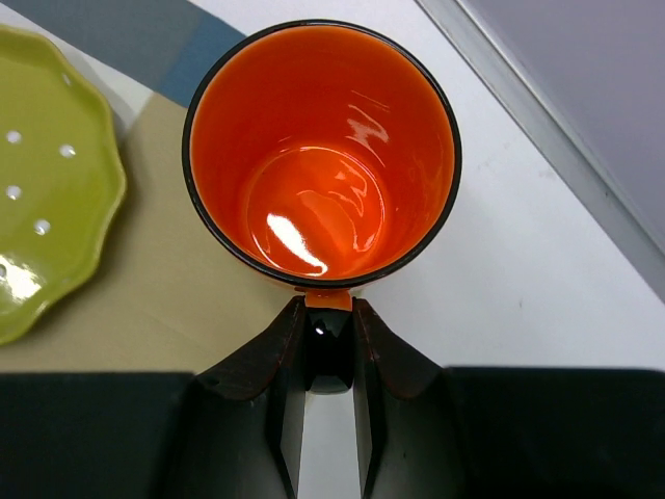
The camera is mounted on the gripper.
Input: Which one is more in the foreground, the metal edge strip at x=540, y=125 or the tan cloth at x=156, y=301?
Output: the tan cloth
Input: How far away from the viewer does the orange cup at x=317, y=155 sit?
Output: 0.174 metres
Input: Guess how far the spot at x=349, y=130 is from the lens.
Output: 0.165 metres
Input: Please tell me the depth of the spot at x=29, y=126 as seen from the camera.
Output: 0.239 metres
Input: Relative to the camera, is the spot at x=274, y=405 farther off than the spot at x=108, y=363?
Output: no
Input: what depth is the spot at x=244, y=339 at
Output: 0.248 metres
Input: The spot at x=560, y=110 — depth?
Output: 0.311 metres
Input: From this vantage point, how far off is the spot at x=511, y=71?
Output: 0.313 metres
